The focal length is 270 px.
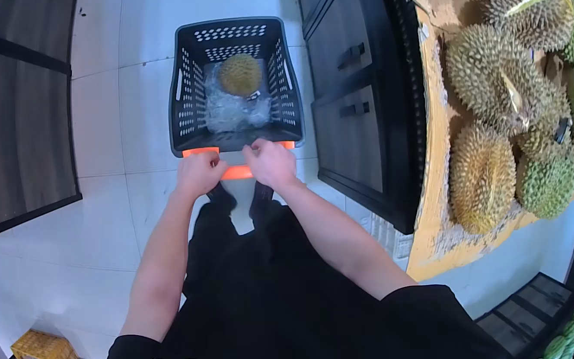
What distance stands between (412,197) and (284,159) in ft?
1.050

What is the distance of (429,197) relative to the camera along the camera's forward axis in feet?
1.464

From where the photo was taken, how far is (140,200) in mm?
1243

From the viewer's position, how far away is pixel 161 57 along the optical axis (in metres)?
1.148

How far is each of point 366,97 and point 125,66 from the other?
3.924 feet

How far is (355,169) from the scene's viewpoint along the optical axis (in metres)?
0.882

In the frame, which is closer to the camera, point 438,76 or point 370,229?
point 438,76

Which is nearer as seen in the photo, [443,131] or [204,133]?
[443,131]

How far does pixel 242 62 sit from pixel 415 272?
0.969 m

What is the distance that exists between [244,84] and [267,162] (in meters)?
0.679

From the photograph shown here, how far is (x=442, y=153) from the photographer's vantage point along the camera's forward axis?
44.2cm

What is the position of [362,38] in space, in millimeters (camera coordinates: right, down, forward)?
(230, -396, 669)

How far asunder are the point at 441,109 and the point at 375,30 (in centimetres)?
29.2

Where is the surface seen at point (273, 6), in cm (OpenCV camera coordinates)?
(-4.5, -88.3, 115.6)

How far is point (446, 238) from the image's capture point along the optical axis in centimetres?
47.6

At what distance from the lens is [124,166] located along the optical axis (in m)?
1.199

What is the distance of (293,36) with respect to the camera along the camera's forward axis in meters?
1.216

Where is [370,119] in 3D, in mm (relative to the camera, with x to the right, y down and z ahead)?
(237, -163, 707)

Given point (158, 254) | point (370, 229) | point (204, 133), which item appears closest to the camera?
point (158, 254)

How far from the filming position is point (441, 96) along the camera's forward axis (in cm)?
42.8

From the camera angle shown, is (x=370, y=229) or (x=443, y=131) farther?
(x=370, y=229)

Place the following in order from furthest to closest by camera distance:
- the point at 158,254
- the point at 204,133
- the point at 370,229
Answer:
the point at 370,229, the point at 204,133, the point at 158,254

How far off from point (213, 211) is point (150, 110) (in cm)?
61.8
